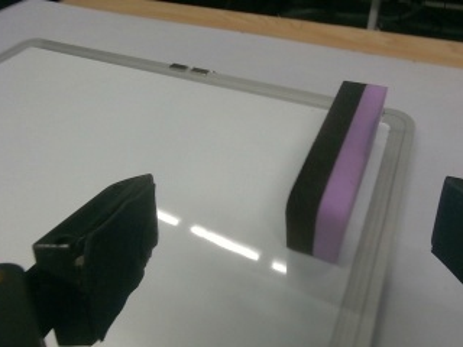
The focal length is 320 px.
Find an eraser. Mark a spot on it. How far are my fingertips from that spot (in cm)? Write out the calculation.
Where the fingertips would meet: pixel (287, 191), depth ≈ 11.2 cm
Eraser: pixel (337, 168), depth ≈ 15.3 cm
Ahead = object depth - fingertip depth = 15.3 - 11.2 = 4.1 cm
Right of the fingertips ≈ 2.8 cm
Down from the fingertips ≈ -0.9 cm
Straight-line distance = √(ahead² + right² + down²) = √(4.1² + 2.8² + (-0.9)²) = 5.0 cm
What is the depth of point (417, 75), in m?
0.30
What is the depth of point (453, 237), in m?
0.08
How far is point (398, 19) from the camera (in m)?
1.73
